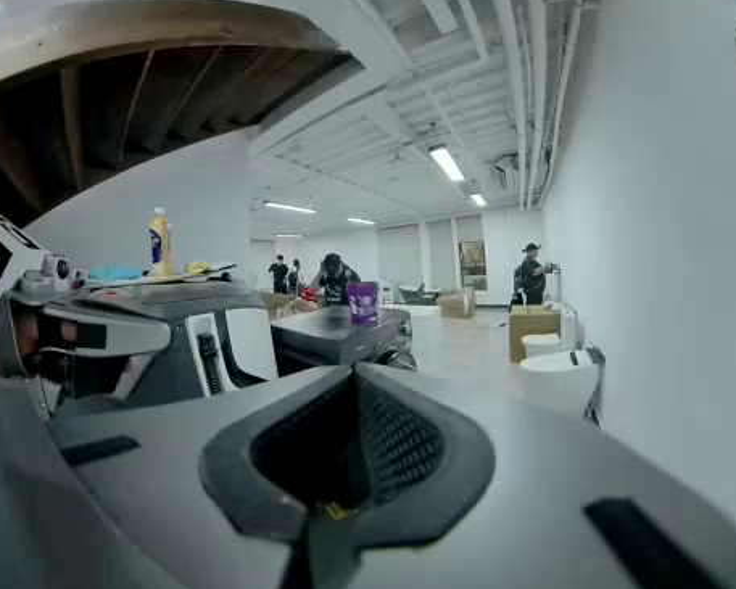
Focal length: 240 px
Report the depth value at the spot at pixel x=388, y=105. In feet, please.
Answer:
About 6 feet.
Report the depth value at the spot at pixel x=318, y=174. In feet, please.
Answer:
About 11 feet.
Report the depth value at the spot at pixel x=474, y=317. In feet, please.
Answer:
About 18 feet.
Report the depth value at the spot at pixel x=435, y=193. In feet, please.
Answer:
About 15 feet.
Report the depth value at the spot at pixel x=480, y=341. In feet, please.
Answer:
About 13 feet.
